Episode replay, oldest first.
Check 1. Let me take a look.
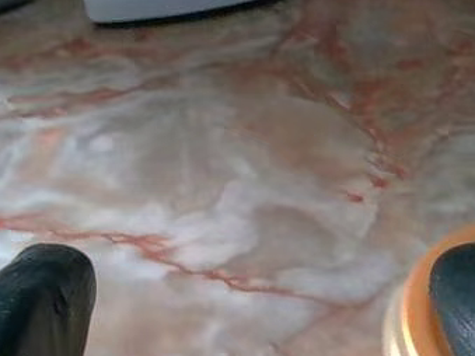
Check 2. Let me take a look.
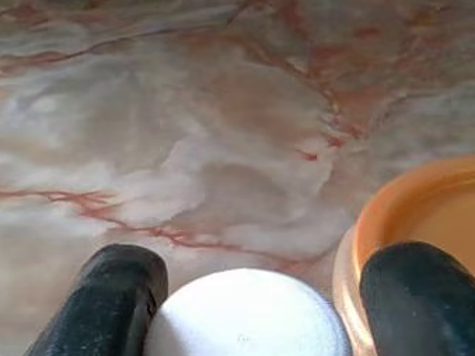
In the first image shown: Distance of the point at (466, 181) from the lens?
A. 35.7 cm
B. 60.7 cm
A. 35.7 cm

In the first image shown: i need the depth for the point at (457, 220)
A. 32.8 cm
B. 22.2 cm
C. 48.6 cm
A. 32.8 cm

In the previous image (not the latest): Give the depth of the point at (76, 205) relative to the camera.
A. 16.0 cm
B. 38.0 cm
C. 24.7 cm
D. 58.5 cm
B. 38.0 cm

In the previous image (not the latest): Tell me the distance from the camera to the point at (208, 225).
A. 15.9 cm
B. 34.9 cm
B. 34.9 cm

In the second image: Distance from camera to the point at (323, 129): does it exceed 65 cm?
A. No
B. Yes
A. No

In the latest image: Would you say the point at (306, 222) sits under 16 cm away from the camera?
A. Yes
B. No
B. No

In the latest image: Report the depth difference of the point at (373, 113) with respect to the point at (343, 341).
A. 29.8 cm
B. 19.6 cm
A. 29.8 cm

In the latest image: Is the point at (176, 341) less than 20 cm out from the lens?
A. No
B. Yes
B. Yes

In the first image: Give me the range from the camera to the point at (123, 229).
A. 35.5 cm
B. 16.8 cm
A. 35.5 cm

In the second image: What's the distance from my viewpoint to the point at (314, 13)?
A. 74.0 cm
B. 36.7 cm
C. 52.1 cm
C. 52.1 cm

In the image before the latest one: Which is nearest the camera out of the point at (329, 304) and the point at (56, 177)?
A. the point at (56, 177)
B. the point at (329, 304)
B. the point at (329, 304)

